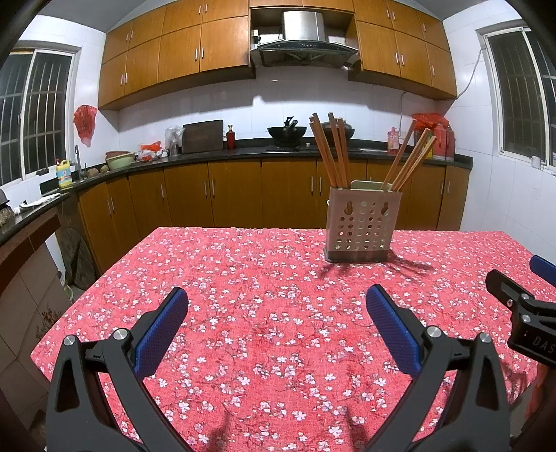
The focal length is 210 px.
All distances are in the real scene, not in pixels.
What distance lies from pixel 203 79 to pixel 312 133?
1.128 meters

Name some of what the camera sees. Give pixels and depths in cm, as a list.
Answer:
- red floral cloth (278, 313): 27.7 cm
- perforated utensil holder (360, 224): 36.1 cm

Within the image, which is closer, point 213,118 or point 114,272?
point 114,272

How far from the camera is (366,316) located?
0.847 feet

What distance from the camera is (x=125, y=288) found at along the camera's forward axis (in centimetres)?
30.3

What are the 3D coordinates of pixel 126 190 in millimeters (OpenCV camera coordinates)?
(-1245, -292, 1435)

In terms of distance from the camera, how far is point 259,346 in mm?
224

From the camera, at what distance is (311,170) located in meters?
1.431

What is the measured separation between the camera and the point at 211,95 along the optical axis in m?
1.715

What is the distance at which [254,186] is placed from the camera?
1.475 m

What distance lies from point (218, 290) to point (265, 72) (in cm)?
202.4

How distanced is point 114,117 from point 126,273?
2.420 meters

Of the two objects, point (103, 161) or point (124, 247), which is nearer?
point (124, 247)

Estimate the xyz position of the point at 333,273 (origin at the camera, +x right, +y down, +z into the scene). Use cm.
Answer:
(9.8, 8.3, 36.0)

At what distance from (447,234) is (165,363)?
705 millimetres

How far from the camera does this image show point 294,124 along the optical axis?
1434 mm

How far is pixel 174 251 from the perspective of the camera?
0.434 m

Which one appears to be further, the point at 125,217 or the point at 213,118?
the point at 213,118
